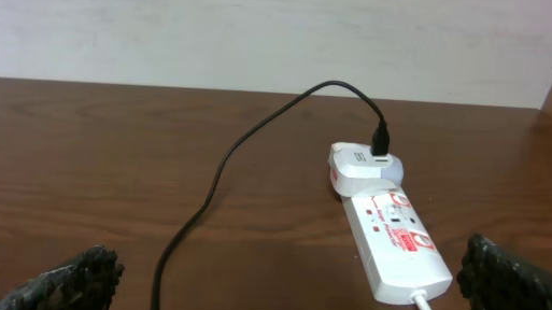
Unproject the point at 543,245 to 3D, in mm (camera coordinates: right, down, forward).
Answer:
(266, 90, 343)

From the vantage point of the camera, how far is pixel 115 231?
0.320 meters

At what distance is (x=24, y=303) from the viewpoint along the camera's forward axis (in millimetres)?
67

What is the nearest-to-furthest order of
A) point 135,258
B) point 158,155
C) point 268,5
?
point 135,258
point 158,155
point 268,5

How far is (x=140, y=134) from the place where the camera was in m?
0.468

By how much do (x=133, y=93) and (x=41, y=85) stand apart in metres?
0.153

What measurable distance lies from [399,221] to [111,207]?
10.89 inches

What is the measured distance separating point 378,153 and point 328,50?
29.3 cm

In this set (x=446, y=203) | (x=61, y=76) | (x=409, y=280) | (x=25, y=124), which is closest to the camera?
(x=409, y=280)

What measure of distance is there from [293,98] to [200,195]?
295mm

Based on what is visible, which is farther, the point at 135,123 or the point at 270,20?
the point at 270,20

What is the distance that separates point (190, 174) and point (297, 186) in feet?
0.400

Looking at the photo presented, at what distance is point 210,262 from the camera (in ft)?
0.981

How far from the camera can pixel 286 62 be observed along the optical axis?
1.949 feet

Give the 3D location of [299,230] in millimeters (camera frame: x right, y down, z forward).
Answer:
(23, 73, 337)

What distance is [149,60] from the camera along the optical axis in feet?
1.896

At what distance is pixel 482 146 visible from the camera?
1.659 feet

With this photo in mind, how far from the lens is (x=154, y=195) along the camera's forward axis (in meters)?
0.367

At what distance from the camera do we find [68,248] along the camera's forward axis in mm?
301

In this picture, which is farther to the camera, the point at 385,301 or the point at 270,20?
the point at 270,20

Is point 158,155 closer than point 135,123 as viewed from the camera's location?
Yes

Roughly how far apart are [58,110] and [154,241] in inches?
12.52

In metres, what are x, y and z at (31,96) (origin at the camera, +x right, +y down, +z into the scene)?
(-0.378, -0.091, 0.537)
